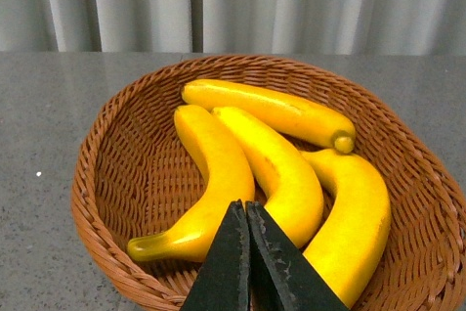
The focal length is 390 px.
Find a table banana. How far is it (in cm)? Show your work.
Position in the image: (298, 117)
Endpoints: (190, 82), (355, 136)
Span in the image = √((355 − 190)² + (136 − 82)²) = 174 px
True span ≈ 17.7 cm
Distance = focal length × true span / span in the image = 390 × 17.7 / 174 = 39.7 cm
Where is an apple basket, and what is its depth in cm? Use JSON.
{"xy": [137, 181], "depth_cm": 33.8}
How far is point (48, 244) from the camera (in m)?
0.30
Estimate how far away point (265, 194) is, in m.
0.33
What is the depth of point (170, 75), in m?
0.42
